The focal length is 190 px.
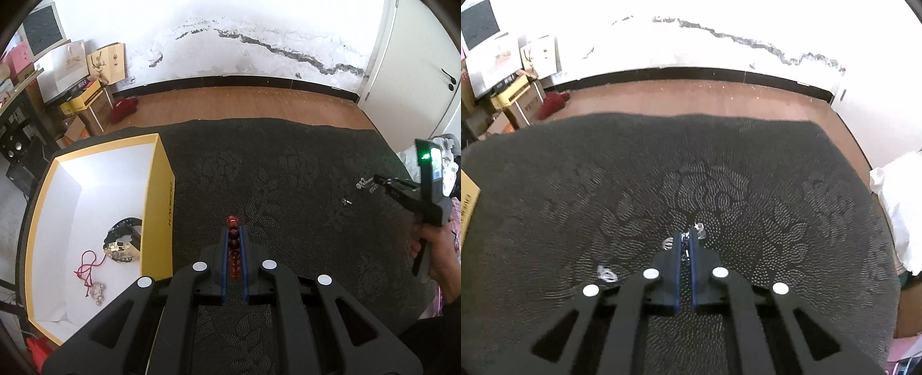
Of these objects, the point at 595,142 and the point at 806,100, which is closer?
the point at 595,142

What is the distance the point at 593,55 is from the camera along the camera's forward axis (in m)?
1.049

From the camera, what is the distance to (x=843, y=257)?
154mm

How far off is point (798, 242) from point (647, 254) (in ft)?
0.487

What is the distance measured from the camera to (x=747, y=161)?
0.743 ft

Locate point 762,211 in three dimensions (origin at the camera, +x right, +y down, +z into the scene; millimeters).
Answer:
(74, 25, 188)

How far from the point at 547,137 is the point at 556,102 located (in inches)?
48.83

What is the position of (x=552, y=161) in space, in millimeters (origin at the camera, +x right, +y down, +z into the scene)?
(-200, -39, 225)

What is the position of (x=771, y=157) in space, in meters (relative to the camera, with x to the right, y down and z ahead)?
(0.103, -0.039, 0.231)

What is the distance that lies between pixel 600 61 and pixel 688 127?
138.9cm

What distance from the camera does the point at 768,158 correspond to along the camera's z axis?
0.231m

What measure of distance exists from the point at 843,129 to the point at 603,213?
5.204 feet

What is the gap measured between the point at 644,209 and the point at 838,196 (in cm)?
24.2

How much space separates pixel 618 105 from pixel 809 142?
115.8cm

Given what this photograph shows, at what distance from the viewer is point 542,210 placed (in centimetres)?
18.1

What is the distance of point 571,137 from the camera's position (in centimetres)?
25.1

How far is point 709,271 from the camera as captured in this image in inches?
3.26

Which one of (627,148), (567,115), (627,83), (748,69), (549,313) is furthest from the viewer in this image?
(627,83)

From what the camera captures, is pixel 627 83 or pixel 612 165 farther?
pixel 627 83

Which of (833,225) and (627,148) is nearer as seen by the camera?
(833,225)

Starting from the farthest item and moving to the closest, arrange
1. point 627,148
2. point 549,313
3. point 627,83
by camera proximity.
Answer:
point 627,83, point 627,148, point 549,313

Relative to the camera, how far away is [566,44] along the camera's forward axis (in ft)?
3.019

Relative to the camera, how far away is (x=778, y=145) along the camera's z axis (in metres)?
0.245
